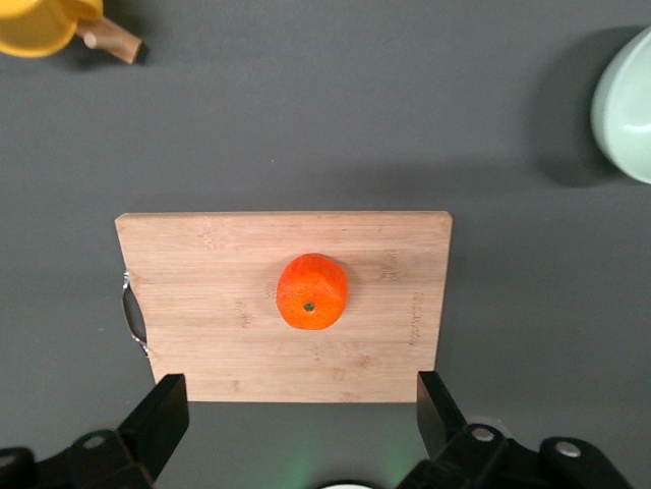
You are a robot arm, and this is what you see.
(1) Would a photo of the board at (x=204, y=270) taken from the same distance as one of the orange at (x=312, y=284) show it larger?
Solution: yes
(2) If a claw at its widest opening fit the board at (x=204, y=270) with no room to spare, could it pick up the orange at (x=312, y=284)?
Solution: yes
